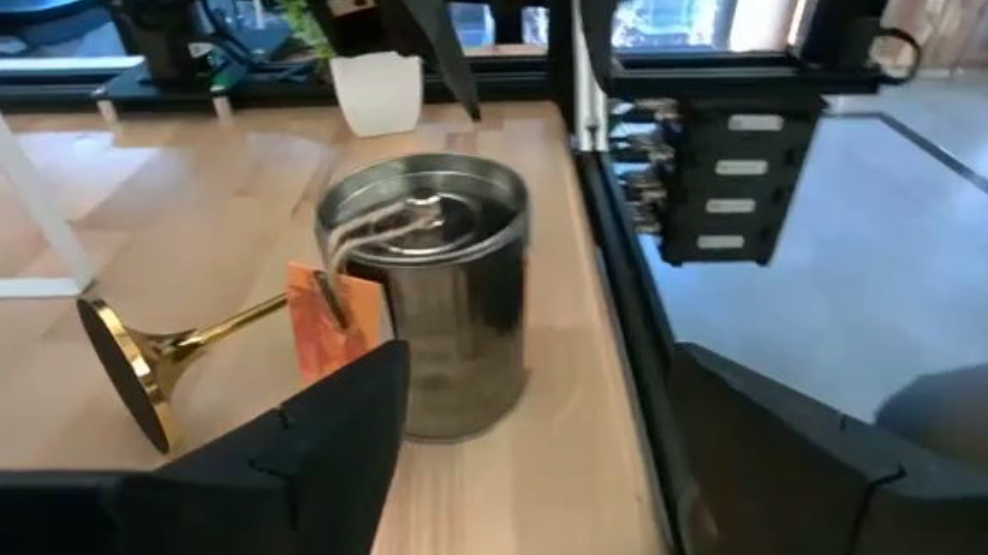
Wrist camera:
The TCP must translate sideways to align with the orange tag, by 63 millimetres left.
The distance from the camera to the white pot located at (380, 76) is 424 millimetres.
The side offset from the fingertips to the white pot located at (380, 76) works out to 92 millimetres left.
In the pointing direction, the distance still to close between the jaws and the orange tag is 73 millimetres.
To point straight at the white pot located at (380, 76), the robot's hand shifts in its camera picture up.
